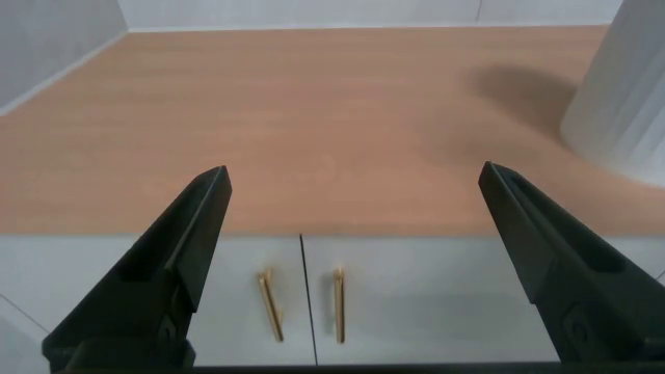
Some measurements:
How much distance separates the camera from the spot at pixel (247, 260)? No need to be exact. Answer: ~339 millimeters
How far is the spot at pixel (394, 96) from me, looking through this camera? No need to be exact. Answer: ~491 millimeters
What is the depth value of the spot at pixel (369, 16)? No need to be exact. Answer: ~750 millimeters
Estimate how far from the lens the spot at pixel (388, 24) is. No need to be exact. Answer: ~763 millimeters
